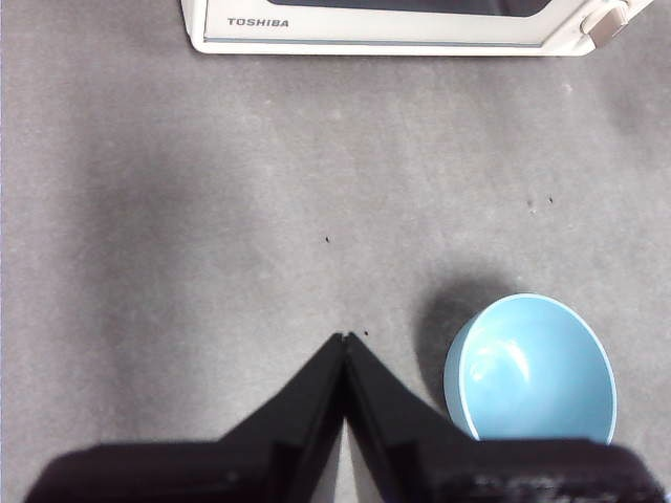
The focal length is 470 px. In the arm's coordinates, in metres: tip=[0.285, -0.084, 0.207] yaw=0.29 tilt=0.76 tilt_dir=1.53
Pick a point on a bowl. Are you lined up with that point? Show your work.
Bowl: at (529, 369)
Spot straight below the gripper: (253, 404)
Offset right in the image ≈ 0.210 m
Offset up in the image ≈ 0.028 m
Image right, in the arm's axes = (cos(yaw), sin(yaw)) = (cos(0.29), sin(0.29)) = (0.958, 0.286)
Image up, in the arm's axes = (-sin(yaw), cos(yaw)) = (-0.286, 0.958)
Move = offset right × image right + offset up × image up = 0.210 × (0.958, 0.286) + 0.028 × (-0.286, 0.958) = (0.193, 0.087) m
New position = tip + move = (0.285, -0.084) + (0.193, 0.087) = (0.478, 0.003) m
Distance to move = √(0.193² + 0.087²) = 0.212 m
Lined up (within 0.02 m)? 0.212 ≥ 0.02, so no
